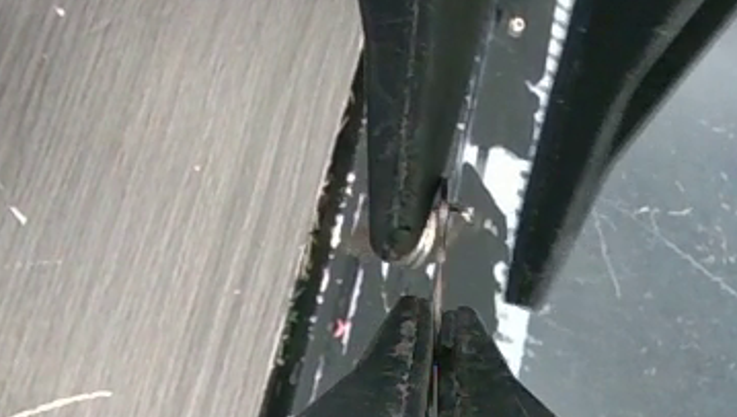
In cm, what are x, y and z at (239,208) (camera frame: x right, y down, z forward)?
(-5.3, 0.0, 37.6)

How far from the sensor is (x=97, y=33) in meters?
0.350

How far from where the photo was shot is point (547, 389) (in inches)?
18.27

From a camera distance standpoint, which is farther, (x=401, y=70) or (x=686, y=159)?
(x=686, y=159)

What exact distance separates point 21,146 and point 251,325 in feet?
0.369

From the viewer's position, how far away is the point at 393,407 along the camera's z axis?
95 millimetres

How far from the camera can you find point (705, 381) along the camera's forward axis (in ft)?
1.796

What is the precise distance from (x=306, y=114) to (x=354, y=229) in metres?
0.056

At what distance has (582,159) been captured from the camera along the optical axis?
122 mm

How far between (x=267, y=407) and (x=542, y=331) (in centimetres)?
16.6

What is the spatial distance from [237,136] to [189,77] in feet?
0.101

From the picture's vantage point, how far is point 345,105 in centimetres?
41.4

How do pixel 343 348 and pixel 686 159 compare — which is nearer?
pixel 343 348

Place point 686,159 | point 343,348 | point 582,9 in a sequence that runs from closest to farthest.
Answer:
1. point 582,9
2. point 343,348
3. point 686,159

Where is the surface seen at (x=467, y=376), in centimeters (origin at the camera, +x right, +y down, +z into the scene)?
(1.2, 2.0, 10.5)

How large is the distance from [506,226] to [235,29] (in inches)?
6.77

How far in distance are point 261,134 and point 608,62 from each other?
28.4 centimetres

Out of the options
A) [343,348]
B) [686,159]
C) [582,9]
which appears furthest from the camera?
[686,159]

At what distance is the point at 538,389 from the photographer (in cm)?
46.1

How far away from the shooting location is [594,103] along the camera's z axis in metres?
0.117

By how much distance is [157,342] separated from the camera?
0.349 m

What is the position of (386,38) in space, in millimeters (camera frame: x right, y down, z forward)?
(3, -24, 124)
